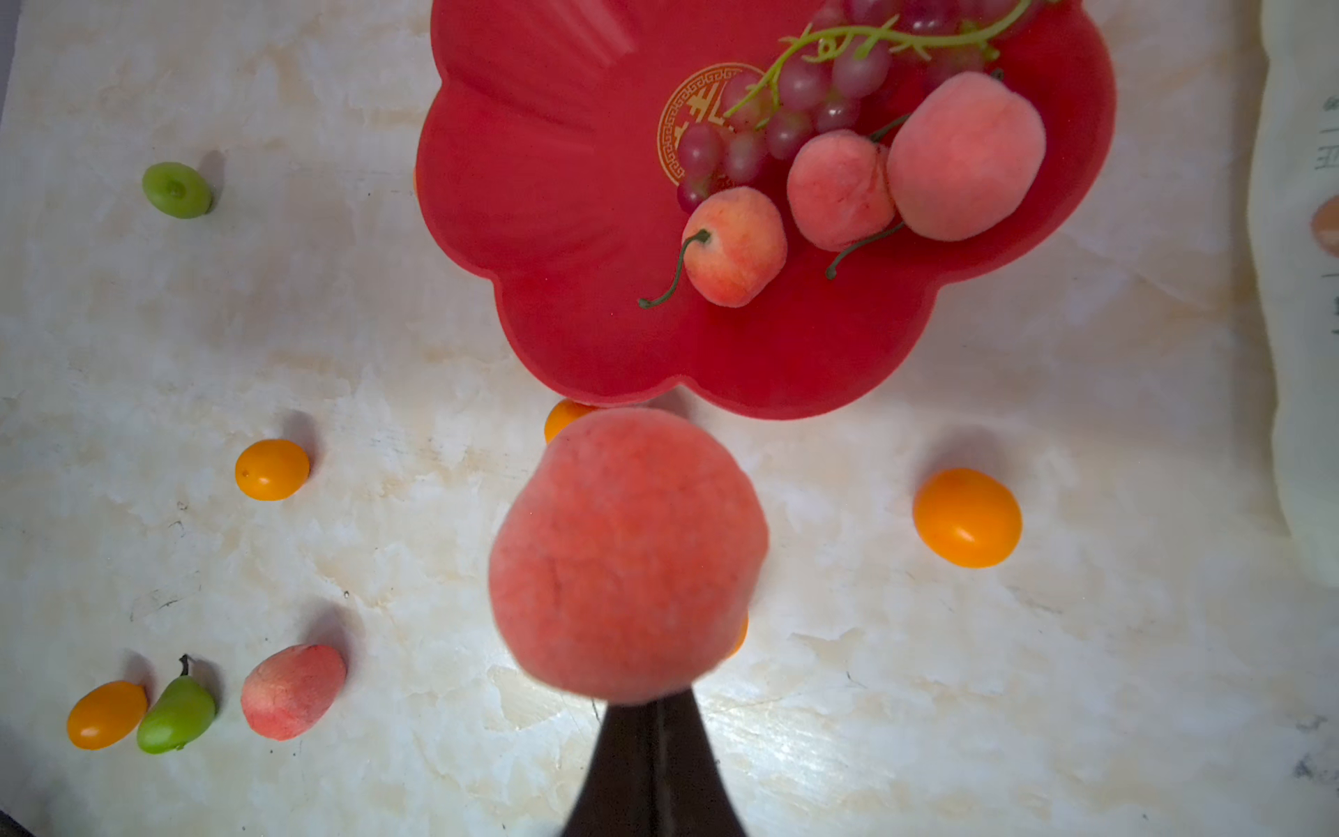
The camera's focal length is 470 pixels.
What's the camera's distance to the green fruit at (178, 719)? About 10.5in.
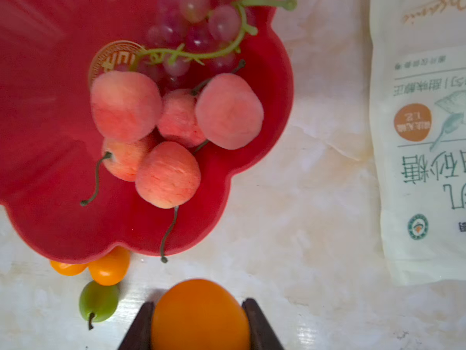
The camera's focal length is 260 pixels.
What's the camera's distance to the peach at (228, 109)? About 5.6in.
